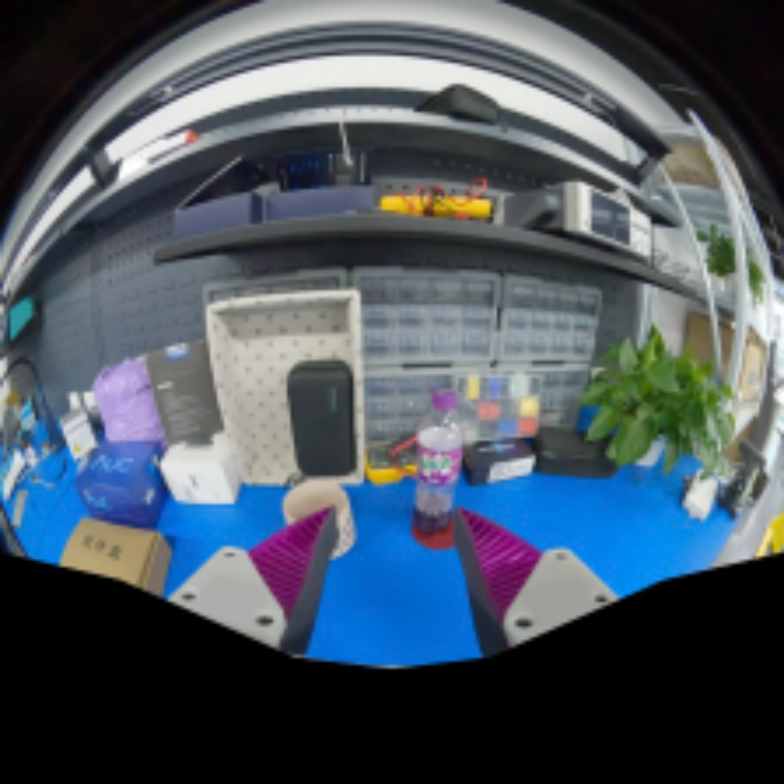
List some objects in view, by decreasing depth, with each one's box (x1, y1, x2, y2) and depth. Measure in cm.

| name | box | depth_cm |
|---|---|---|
| yellow multimeter | [364, 438, 416, 486] | 55.8 |
| black case | [536, 427, 616, 480] | 53.4 |
| beige pegboard tray | [206, 290, 364, 486] | 50.9 |
| black case | [287, 360, 357, 476] | 48.2 |
| dark gray box | [147, 340, 224, 448] | 47.7 |
| white box | [161, 434, 242, 504] | 44.9 |
| beige cup | [284, 480, 357, 560] | 43.8 |
| blue box | [262, 186, 374, 220] | 41.6 |
| plastic bottle | [413, 392, 462, 536] | 36.3 |
| blue box | [175, 192, 262, 238] | 35.9 |

